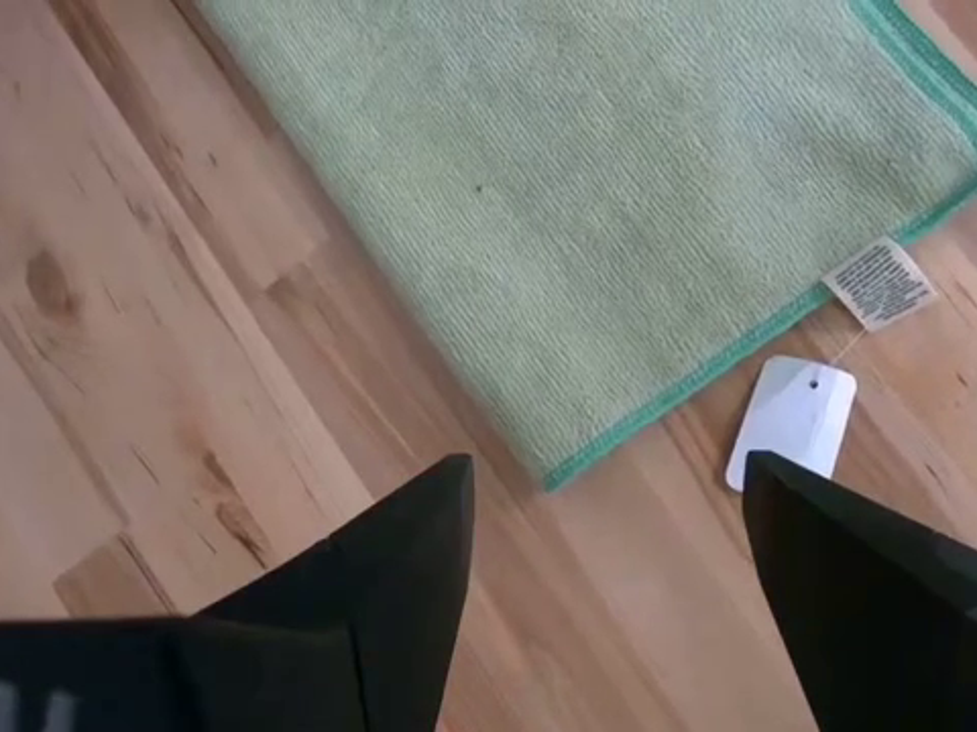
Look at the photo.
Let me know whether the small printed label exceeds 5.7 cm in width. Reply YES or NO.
NO.
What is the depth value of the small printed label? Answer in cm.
23.1 cm.
